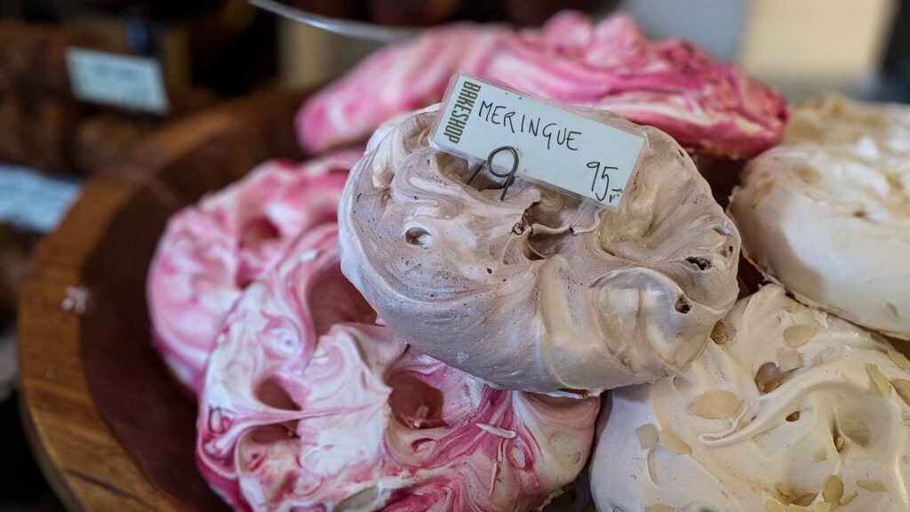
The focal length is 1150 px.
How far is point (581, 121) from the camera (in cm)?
28.6
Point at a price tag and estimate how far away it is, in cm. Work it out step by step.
Position in the image: (538, 139)
Edge pixels: (442, 106), (633, 172)
Size in pixels = √((633 - 442)² + (172 - 106)²) = 202 px
True size ≈ 5.0 cm
Distance = focal length × true size / size in pixels = 1150 × 5.0 / 202 = 28.5 cm
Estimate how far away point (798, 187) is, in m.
0.329
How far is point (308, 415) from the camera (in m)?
0.321
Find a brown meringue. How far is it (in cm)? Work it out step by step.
Position in the image: (538, 264)
Edge pixels: (341, 234), (734, 294)
Size in pixels = √((734 - 341)² + (294 - 234)²) = 398 px
True size ≈ 9.6 cm
Distance = focal length × true size / size in pixels = 1150 × 9.6 / 398 = 27.7 cm
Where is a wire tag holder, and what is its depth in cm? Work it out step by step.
Position in the image: (497, 174)
Edge pixels: (466, 184), (517, 155)
Size in pixels = √((517 - 466)² + (184 - 155)²) = 59 px
True size ≈ 1.5 cm
Distance = focal length × true size / size in pixels = 1150 × 1.5 / 59 = 29.2 cm
